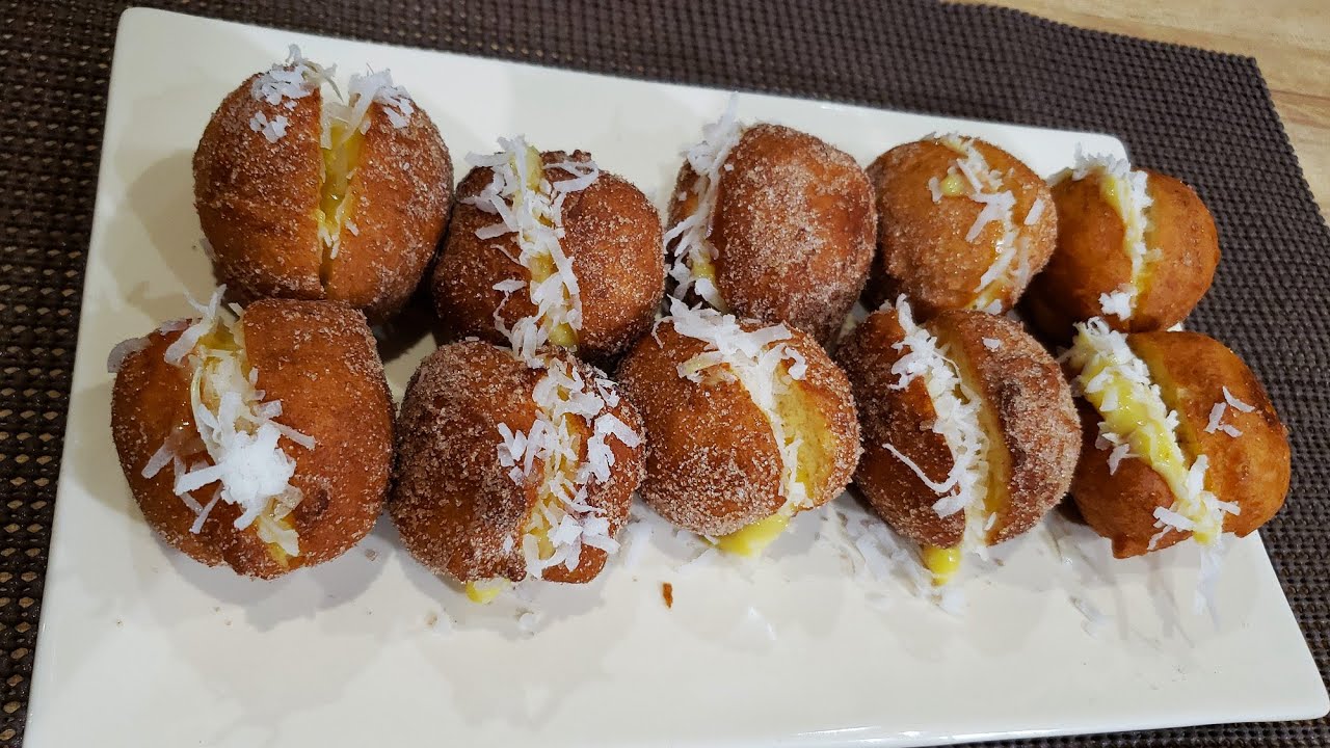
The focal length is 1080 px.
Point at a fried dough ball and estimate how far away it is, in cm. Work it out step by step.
Pixel: (959, 429)
Endpoints: (903, 303), (1007, 538)
Size in the image = sqrt((1007 - 903)^2 + (538 - 303)^2) = 257 px
Real size: about 6.3 cm
Depth = focal length * real size / size in the image = 1080 * 6.3 / 257 = 26.5 cm
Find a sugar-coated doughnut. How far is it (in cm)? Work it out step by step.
Pixel: (257, 434)
Endpoints: (113, 394), (388, 469)
Size in the image = sqrt((388 - 113)^2 + (469 - 394)^2) = 285 px
Real size: about 5.8 cm
Depth = focal length * real size / size in the image = 1080 * 5.8 / 285 = 22.0 cm
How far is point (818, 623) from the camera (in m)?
0.263
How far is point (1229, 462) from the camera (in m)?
0.275
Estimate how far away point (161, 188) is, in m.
0.263
